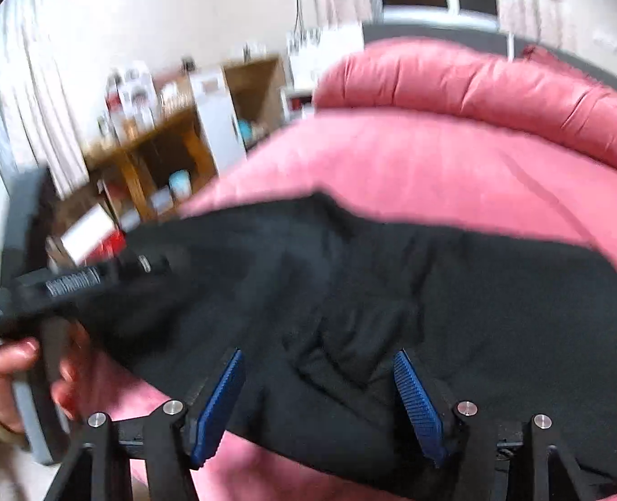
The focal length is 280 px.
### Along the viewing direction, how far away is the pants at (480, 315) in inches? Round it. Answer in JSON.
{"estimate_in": 7}

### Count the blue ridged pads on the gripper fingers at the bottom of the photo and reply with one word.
Two

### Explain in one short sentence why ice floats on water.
Ice floats because water expands as it freezes, making ice less dense than liquid water.

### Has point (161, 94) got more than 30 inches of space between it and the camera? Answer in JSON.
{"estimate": true}

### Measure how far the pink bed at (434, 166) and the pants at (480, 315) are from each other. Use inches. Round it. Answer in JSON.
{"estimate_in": 11}

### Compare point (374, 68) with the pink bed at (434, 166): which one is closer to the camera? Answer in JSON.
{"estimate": "pink bed at (434, 166)"}

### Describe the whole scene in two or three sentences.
A dark garment lies spread out on a bed with pink covers, and an open gripper is in front of it. At the left, a hand holds another black device over the bed. Behind are a pale wall, curtains and wooden furniture cluttered with small items.

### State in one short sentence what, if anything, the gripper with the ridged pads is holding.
The gripper is open and doesn't appear to be holding anything between its pads.

